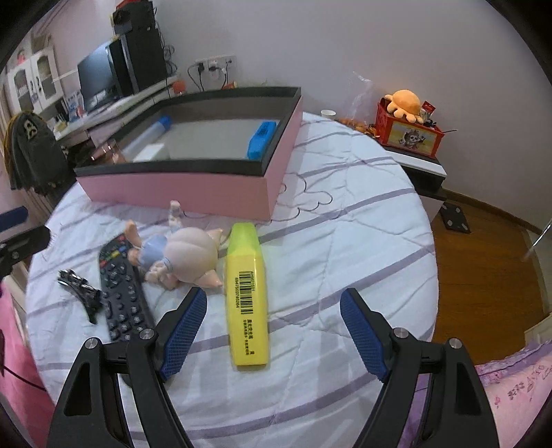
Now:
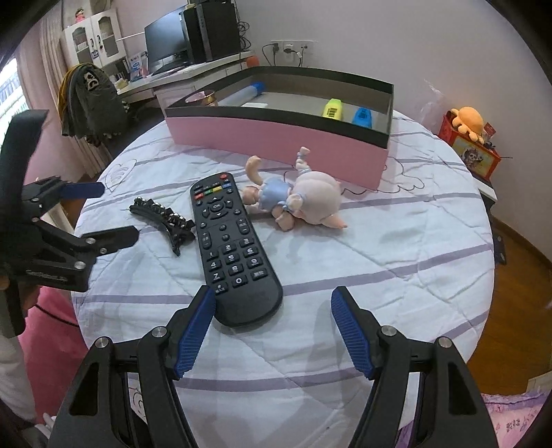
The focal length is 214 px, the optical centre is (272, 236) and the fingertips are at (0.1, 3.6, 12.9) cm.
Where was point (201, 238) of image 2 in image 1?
[105, 307]
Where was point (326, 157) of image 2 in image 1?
[214, 197]
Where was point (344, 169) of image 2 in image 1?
[232, 206]
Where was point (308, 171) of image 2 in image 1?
[178, 229]
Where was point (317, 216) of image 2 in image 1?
[189, 277]
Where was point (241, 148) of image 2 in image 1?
[140, 200]
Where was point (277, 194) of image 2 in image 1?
[153, 257]
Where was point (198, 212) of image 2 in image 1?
[103, 281]
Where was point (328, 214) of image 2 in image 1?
[201, 273]
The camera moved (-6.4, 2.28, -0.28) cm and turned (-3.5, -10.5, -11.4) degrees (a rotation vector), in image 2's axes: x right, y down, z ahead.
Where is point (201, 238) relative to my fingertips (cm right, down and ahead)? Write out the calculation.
Same point in image 1: (105, 307)
Lens distortion: too large to triangulate
Estimated depth ≈ 15.1 cm
Right of the camera ≈ -5.3 cm
Down from the camera ≈ 0.1 cm
From the fingertips = (right, down, depth) − fingertips = (-5.3, 0.1, 15.1) − (0.1, 3.6, 12.9) = (-5.4, -3.5, 2.2) cm
Would the fingertips close on that exact spot? no
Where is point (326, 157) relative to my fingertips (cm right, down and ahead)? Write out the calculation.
Same point in image 1: (214, 197)
Lens distortion: too large to triangulate
Estimated depth ≈ 18.2 cm
Right of the camera ≈ 5.0 cm
Down from the camera ≈ -7.3 cm
From the fingertips = (right, down, depth) − fingertips = (5.0, -7.3, 18.2) − (0.1, 3.6, 12.9) = (4.9, -10.9, 5.3) cm
Would the fingertips close on that exact spot? no
